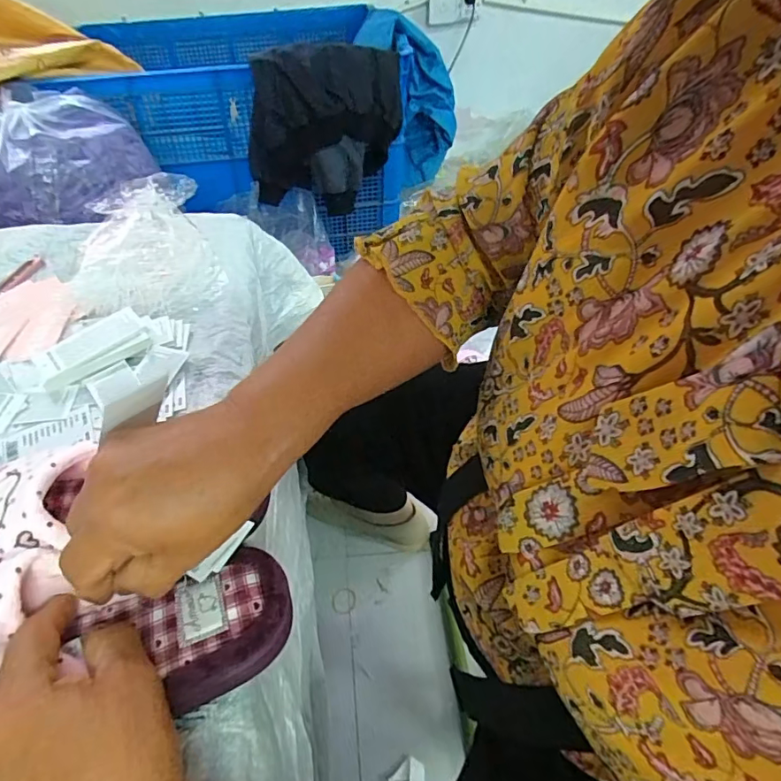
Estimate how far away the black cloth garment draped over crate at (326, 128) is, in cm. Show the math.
Edges: (331, 42), (331, 215)
True size: about 42.8 cm
Apparent size = 215 - 42 = 173 px
Focal length: about 500 px
Distance = focal length * true size / apparent size = 500 * 42.8 / 173 = 123.7 cm
